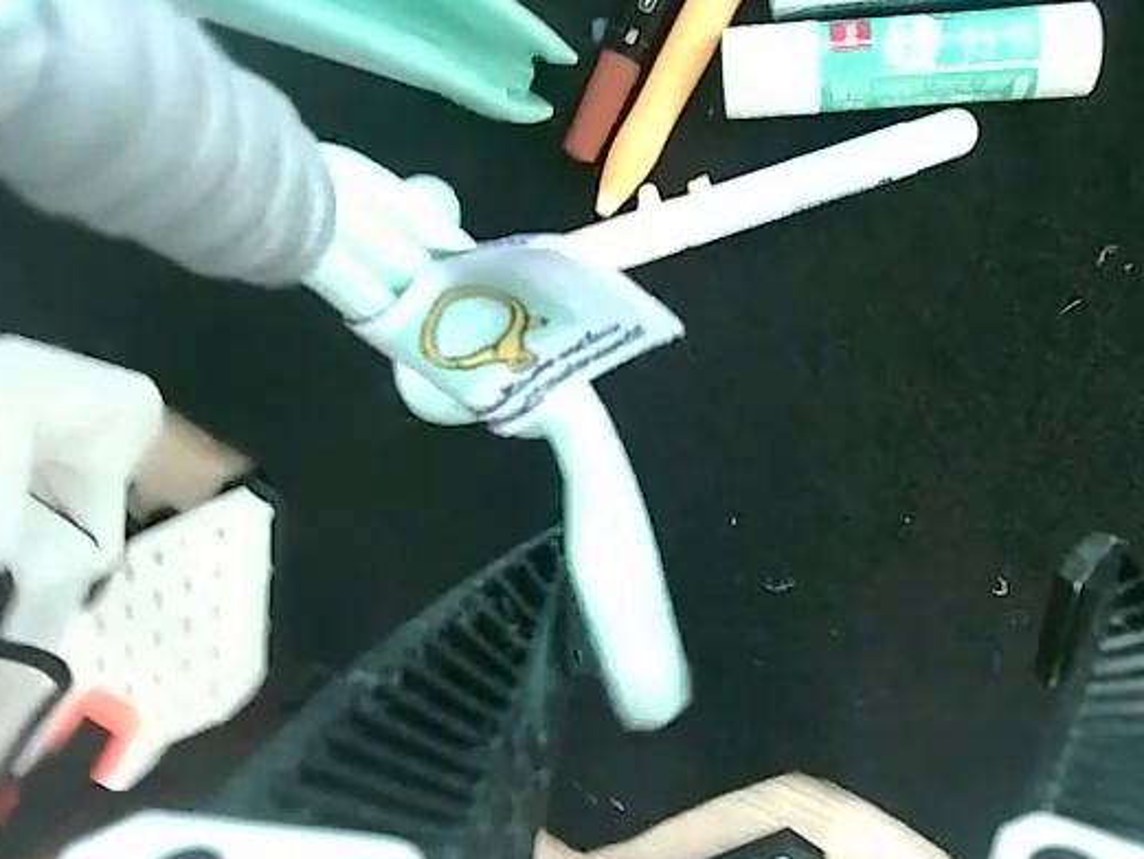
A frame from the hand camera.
Calculate the distance from the brown-red cap at (600, 106) to the teal label at (916, 58). -> 7.5 cm
Calculate the distance from the slim white pen at (806, 185) to the orange pen at (708, 31). -> 4.6 cm
Measure the teal label for me, longest side. -> 5.0 cm
